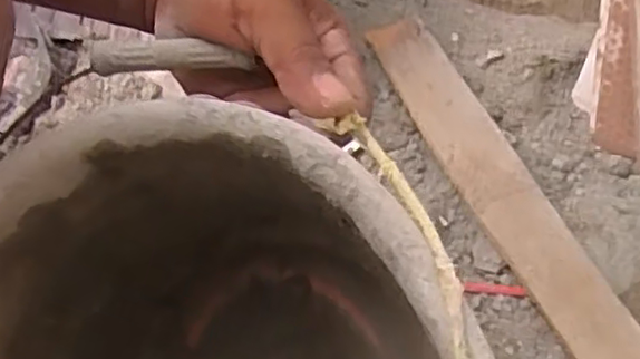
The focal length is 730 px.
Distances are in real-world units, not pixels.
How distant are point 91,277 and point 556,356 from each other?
1.217ft

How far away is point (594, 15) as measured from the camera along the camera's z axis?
71.4cm

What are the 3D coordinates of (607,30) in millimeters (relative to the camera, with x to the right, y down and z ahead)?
(260, -134, 645)

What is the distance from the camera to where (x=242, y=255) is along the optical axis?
47.7 centimetres

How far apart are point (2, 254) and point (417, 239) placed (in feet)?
0.62

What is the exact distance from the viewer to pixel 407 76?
0.74m

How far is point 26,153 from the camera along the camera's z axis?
30.5cm

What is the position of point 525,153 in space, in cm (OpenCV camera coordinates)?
(20.3, -2.6, 70.3)

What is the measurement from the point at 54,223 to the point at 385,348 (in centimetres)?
21.5

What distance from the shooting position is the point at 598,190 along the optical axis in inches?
26.20

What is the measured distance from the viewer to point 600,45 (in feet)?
2.16

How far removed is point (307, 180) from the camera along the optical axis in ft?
0.96

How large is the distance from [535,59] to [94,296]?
0.51 metres

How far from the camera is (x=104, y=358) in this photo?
1.406 ft

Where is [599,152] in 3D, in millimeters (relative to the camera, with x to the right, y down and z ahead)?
(271, -26, 686)

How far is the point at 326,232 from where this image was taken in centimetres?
38.4

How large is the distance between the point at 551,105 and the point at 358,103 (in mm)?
465
